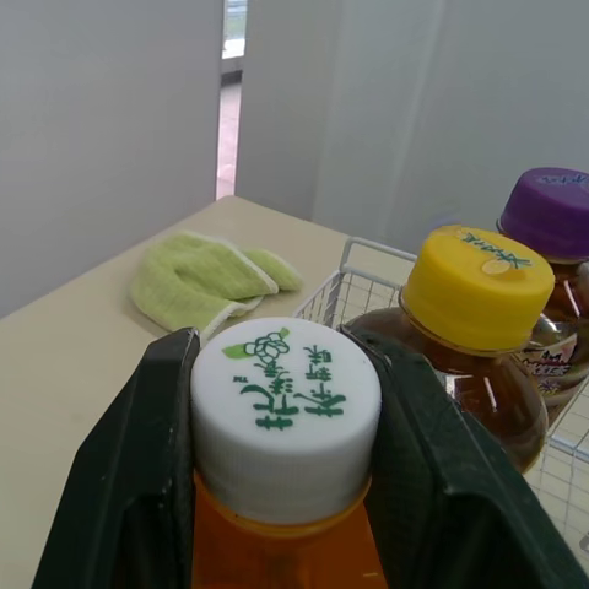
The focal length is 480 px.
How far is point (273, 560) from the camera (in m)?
0.08
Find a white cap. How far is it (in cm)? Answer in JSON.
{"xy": [287, 392], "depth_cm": 7.4}
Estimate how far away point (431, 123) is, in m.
0.85
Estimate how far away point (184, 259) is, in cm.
58.2
